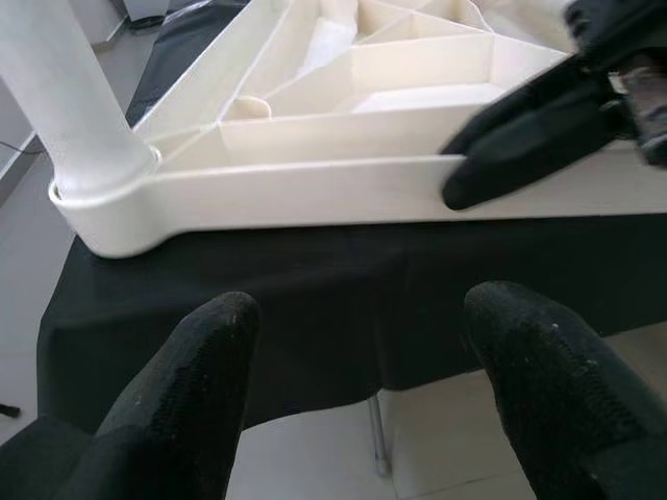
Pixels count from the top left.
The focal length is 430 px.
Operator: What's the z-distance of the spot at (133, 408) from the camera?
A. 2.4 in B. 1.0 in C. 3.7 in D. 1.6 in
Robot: A. 2.4 in
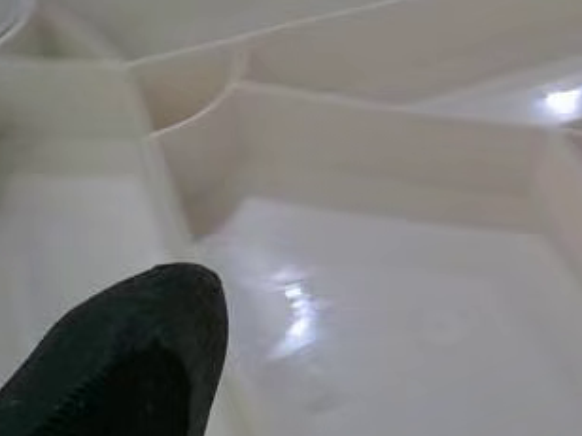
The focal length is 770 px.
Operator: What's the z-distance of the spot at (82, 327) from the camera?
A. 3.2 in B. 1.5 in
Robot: A. 3.2 in
